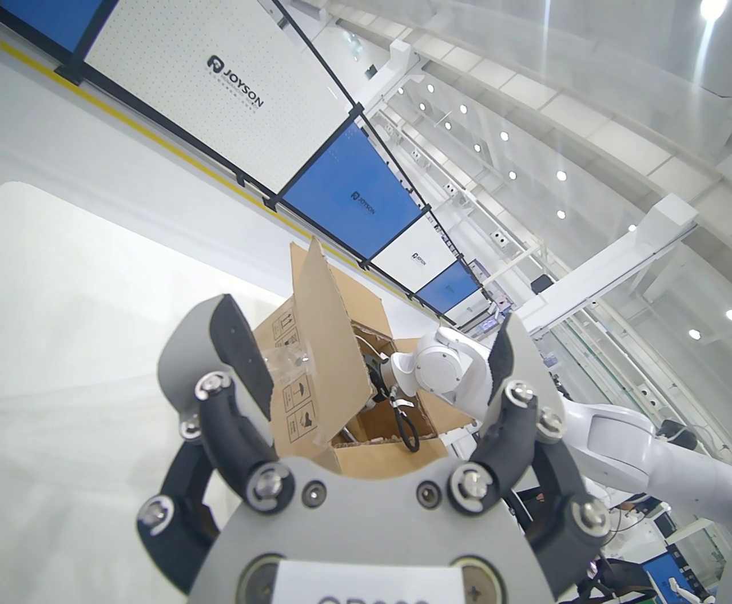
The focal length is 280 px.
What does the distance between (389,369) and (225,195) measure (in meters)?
2.120

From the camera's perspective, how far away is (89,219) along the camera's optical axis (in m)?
0.396

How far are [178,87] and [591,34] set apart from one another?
28.322ft

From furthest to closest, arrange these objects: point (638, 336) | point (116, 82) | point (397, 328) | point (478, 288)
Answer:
point (638, 336)
point (478, 288)
point (397, 328)
point (116, 82)

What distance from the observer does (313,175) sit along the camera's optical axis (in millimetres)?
2475

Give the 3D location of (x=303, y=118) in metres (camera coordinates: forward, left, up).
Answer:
(2.084, 0.549, 1.439)

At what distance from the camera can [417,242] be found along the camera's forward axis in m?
3.719

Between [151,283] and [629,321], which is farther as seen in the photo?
[629,321]

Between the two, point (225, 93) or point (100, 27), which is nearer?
point (100, 27)

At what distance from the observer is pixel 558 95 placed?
23.608 feet

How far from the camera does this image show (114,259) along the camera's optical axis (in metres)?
0.395

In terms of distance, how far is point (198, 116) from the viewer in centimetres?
182.2

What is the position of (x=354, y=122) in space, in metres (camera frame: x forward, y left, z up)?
(2.252, 0.158, 1.513)

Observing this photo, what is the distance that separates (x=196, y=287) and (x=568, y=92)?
33.656 feet

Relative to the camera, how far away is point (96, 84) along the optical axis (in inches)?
58.42

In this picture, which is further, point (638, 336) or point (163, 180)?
point (638, 336)

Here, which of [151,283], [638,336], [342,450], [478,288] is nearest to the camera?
[342,450]

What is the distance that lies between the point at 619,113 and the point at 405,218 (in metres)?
7.402

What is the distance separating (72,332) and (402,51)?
10632mm

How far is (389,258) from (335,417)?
3.569 metres

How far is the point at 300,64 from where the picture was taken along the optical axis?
1.816 metres

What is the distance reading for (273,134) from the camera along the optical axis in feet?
6.855

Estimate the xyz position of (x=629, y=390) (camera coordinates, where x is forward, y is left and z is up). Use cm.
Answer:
(727.5, -721.2, -249.7)
